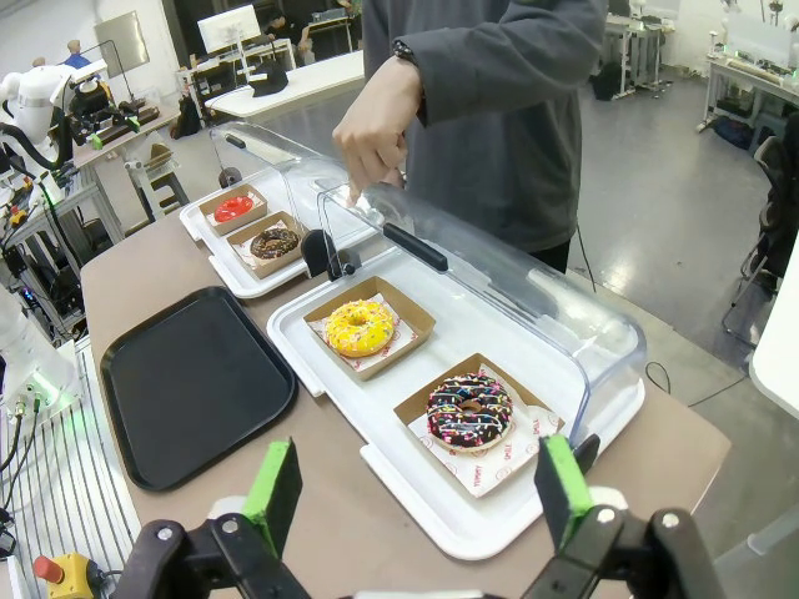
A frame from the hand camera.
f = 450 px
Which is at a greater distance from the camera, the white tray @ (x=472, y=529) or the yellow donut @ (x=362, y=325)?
My answer is the yellow donut.
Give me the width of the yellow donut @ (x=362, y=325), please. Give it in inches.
About 3.4 inches, judging by the image.
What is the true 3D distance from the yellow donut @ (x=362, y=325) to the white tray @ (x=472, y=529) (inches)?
About 12.2 inches apart.
